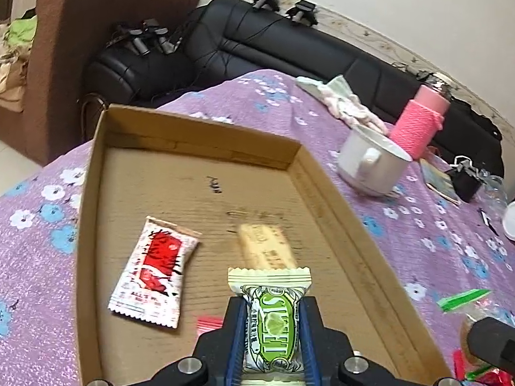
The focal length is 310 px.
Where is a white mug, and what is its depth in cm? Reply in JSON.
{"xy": [373, 162], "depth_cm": 31.4}
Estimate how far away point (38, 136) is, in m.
1.02
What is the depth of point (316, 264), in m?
0.25
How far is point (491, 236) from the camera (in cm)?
47.9
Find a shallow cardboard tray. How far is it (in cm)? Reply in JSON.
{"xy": [159, 164], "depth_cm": 25.4}
